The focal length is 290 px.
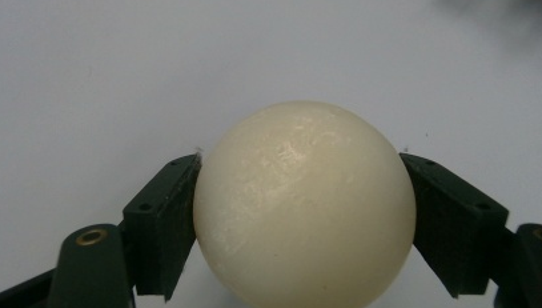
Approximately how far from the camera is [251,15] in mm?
217

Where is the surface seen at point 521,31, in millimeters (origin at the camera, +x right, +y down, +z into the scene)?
(185, -90, 214)

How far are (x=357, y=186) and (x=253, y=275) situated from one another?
0.112ft

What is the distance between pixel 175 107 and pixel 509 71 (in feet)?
0.74

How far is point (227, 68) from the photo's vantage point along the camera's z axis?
19.5 cm

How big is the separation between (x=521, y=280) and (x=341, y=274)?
1.39 inches

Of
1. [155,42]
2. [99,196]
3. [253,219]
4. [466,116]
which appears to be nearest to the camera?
[253,219]

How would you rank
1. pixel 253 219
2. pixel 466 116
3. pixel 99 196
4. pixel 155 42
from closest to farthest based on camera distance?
1. pixel 253 219
2. pixel 99 196
3. pixel 466 116
4. pixel 155 42

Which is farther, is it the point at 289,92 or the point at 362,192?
the point at 289,92

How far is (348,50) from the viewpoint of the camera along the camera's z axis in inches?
8.02

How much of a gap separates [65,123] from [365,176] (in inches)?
7.29

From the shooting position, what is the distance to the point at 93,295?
49 millimetres

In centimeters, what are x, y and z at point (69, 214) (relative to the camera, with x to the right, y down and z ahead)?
(-10.8, 3.2, 15.4)

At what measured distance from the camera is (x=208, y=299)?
136mm

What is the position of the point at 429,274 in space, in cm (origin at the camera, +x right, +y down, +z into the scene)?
(7.8, 5.9, 14.2)

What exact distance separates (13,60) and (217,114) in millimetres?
153

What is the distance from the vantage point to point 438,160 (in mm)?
170

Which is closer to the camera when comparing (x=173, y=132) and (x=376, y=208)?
(x=376, y=208)

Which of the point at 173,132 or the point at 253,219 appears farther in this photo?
the point at 173,132

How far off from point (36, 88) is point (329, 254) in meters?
0.22

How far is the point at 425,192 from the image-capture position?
82 millimetres

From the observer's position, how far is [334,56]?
201mm

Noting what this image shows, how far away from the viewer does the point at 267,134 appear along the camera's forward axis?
3.11 inches
